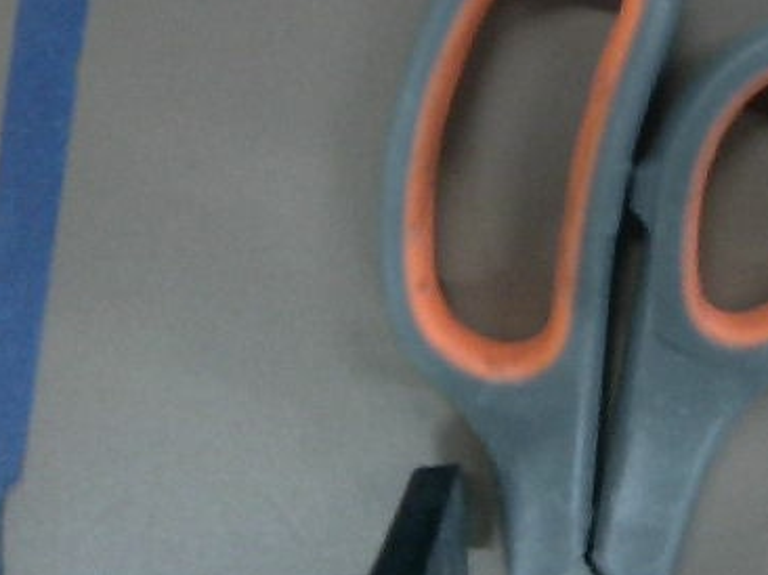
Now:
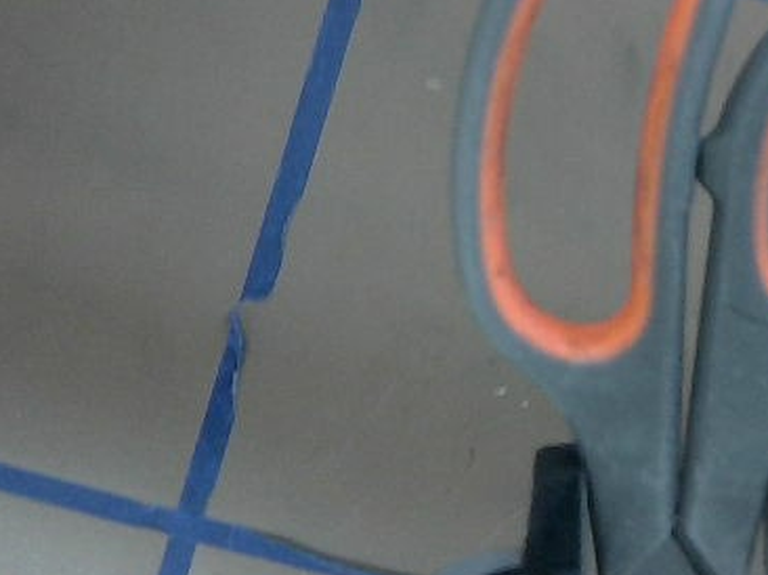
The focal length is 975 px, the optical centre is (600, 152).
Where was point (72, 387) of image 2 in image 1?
out of view
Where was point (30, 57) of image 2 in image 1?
out of view
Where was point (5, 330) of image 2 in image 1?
out of view
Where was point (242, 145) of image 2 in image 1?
out of view
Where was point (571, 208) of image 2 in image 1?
out of view
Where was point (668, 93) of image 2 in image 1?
moved
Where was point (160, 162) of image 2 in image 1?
out of view
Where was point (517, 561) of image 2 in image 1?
on the gripper
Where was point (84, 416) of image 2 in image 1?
out of view
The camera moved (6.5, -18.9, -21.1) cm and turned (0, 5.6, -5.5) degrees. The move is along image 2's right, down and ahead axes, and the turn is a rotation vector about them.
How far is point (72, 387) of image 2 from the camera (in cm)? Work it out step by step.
Match in image 1: out of view, so can't triangulate
Depth ≈ 32.8 cm
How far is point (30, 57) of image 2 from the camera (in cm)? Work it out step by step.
Match in image 1: out of view, so can't triangulate
Depth ≈ 31.1 cm
